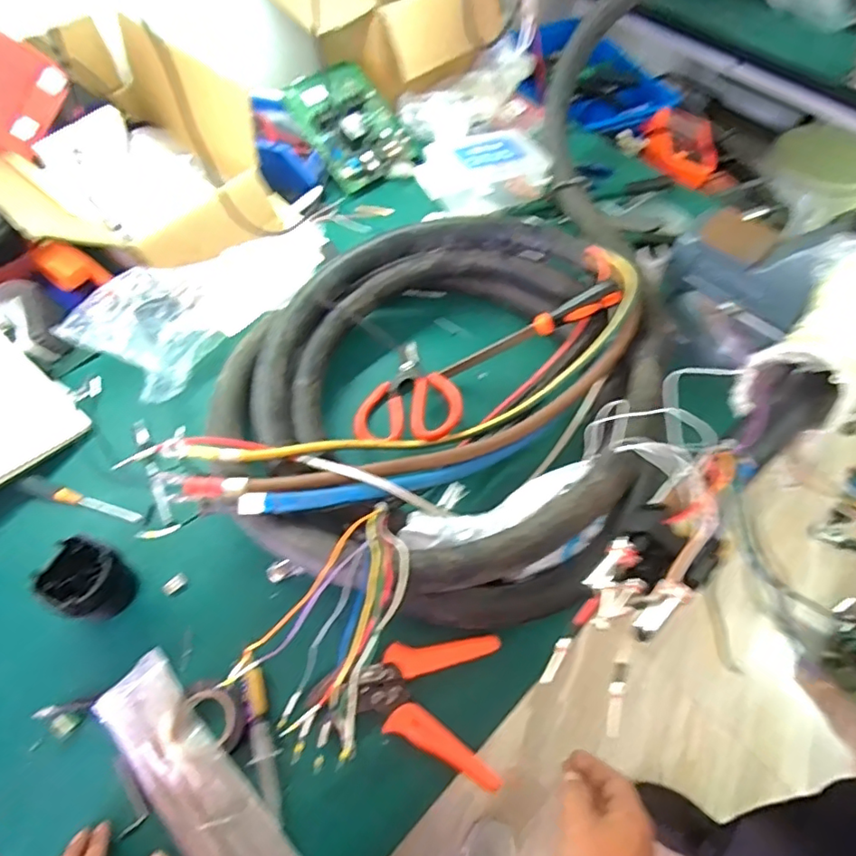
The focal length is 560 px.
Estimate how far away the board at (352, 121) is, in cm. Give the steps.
Edge pixels: (315, 74), (386, 178)
Actual size ≈ 20.2 cm
Apparent size = √((386 - 315)² + (178 - 74)²) = 126 px
Distance = focal length · actual size / apparent size = 560 · 20.2 / 126 = 89.8 cm
